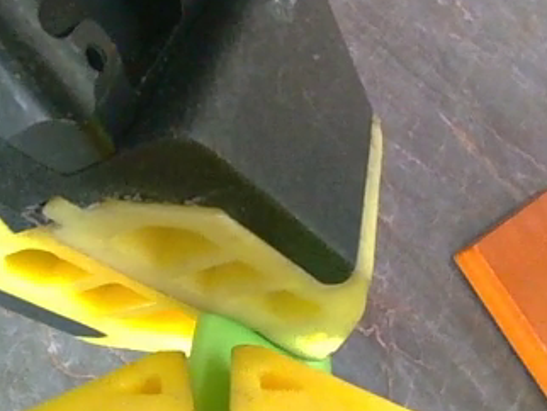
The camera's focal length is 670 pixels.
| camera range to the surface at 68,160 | 6.5 centimeters |
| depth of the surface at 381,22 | 45.5 centimeters |
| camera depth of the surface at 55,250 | 8.2 centimeters |
